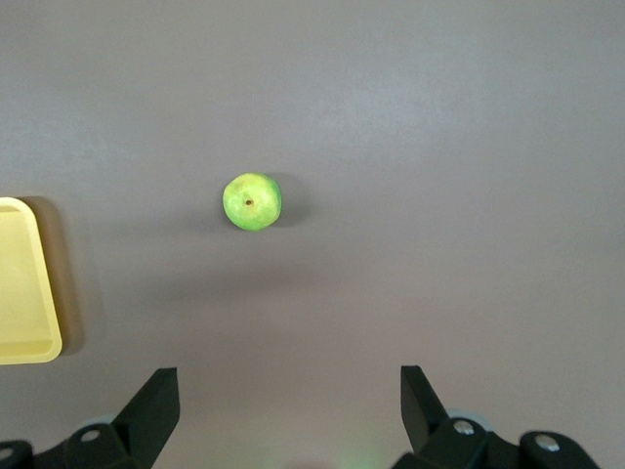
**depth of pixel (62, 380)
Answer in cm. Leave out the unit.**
63.6

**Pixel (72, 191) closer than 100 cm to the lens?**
yes

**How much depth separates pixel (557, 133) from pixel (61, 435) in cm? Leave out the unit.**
12.0

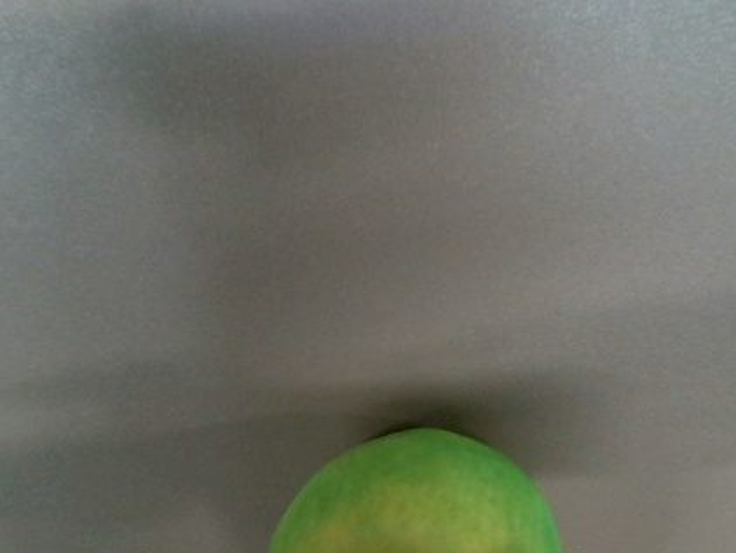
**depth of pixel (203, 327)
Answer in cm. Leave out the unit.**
18.7

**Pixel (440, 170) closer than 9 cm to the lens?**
no

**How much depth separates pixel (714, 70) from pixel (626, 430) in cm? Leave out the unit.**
3.5

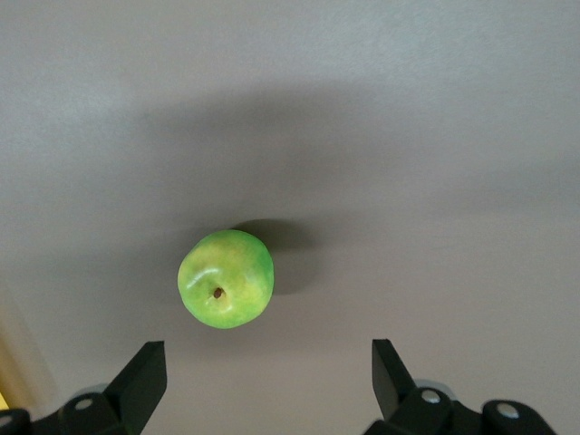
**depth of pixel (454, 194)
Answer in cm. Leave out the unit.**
30.0

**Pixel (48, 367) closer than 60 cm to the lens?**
yes

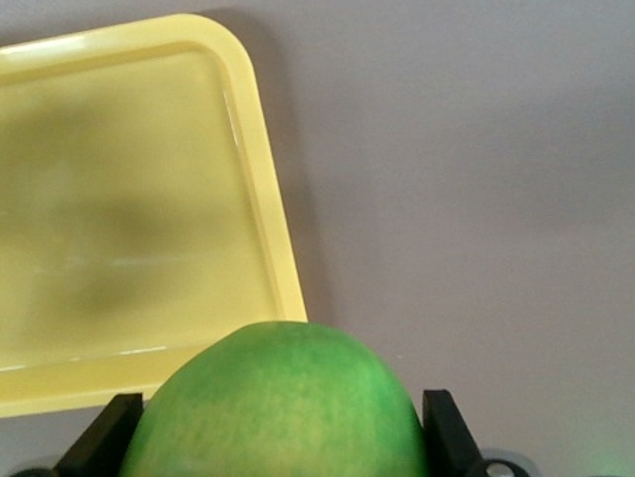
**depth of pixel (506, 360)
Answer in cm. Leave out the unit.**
43.4

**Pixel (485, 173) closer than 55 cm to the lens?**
yes

